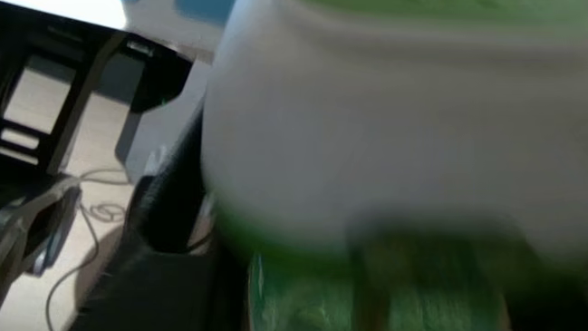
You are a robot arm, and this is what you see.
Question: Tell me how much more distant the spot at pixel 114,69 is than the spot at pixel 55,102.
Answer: about 12.1 cm

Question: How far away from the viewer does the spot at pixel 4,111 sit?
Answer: about 72.2 cm

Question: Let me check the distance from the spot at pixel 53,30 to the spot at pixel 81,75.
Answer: about 6.8 cm

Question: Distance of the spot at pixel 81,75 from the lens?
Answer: about 75.8 cm

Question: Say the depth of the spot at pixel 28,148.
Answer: about 69.9 cm

